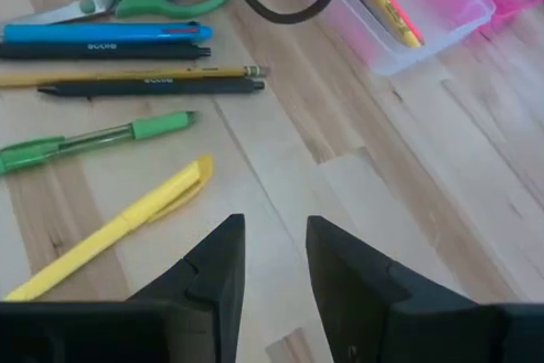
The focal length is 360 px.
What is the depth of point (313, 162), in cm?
24.4
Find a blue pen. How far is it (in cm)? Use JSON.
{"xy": [93, 32], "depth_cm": 23.7}
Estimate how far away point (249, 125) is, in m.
0.245
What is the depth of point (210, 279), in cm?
6.6
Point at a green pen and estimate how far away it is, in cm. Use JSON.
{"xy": [29, 153], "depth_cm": 19.4}
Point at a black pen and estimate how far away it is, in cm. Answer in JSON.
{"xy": [215, 85], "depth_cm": 24.4}
